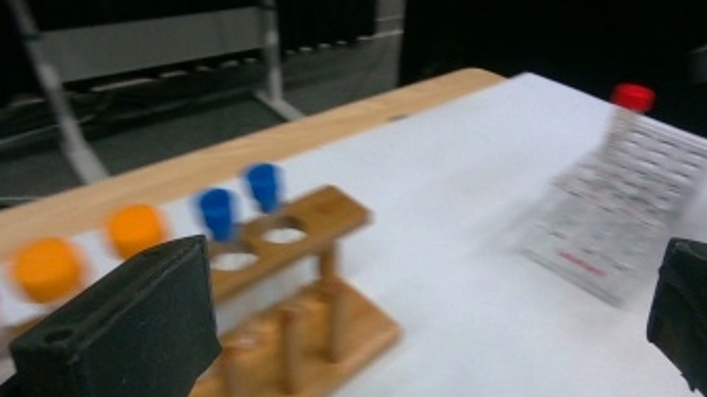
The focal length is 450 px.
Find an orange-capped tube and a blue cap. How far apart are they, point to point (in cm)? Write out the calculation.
Orange-capped tube: pixel (136, 229), depth ≈ 16.2 cm
Blue cap: pixel (215, 200), depth ≈ 18.4 cm
Gap across the image ≈ 2.4 cm
Depth gap = 18.4 - 16.2 = 2.2 cm
Straight-line distance = √(gap across the image² + depth gap²) = √(2.4² + 2.2²) = 3.3 cm
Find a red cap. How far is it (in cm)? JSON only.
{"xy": [633, 96], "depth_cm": 30.7}
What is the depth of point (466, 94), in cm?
65.3
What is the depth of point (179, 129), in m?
1.69
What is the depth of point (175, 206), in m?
0.37
